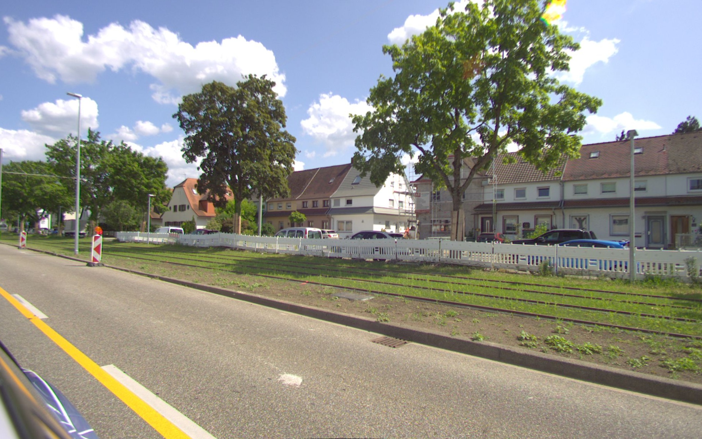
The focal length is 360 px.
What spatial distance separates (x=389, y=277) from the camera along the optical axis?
12.8 metres

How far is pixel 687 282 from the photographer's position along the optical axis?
10403 millimetres

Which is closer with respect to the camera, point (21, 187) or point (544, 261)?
point (544, 261)

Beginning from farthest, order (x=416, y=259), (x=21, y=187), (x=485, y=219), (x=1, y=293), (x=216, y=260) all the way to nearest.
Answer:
(x=21, y=187) > (x=485, y=219) > (x=216, y=260) > (x=416, y=259) > (x=1, y=293)

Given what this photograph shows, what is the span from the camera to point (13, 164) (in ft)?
225

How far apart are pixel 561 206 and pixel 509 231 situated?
6.23 m

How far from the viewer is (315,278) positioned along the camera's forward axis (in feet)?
39.3

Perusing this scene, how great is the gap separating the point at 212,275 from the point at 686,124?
3212 inches

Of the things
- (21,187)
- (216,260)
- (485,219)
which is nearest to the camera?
(216,260)

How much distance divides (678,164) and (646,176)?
2.14 metres

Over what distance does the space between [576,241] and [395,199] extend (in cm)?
3096

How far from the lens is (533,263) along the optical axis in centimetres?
1322

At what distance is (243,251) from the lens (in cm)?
2498

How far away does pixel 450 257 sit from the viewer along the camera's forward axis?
1620cm

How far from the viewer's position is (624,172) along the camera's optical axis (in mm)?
26553

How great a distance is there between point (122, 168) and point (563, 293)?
39.4 m

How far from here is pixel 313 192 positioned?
4879 cm

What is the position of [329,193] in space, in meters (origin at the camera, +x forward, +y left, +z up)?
(46.53, 2.07, 3.10)

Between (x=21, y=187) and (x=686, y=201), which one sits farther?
(x=21, y=187)

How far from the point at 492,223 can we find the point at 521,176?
14.9 feet

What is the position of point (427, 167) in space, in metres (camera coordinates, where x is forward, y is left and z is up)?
(17.16, -3.85, 2.34)

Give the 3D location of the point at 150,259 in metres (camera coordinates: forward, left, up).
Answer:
(18.91, 10.13, -2.10)

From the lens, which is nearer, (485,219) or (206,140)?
(206,140)
